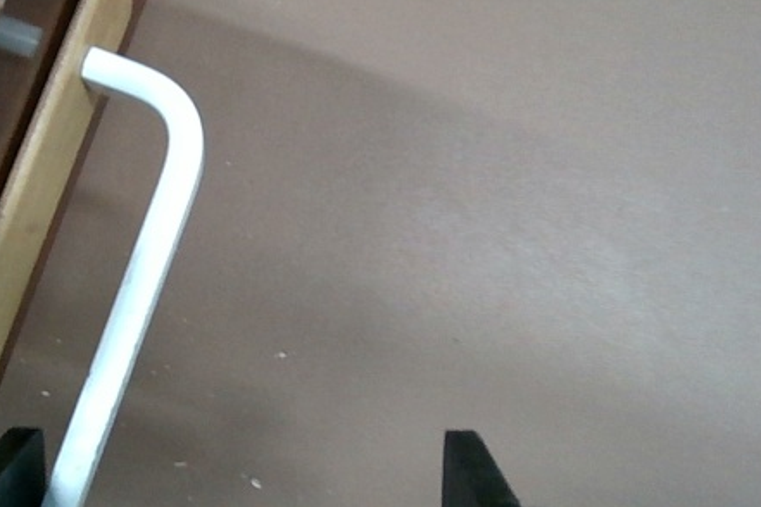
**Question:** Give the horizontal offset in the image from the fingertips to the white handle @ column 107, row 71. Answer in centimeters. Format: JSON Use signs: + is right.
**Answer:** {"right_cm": -3.1}

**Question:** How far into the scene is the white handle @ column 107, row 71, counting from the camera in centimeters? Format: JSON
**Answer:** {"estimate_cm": 15.2}

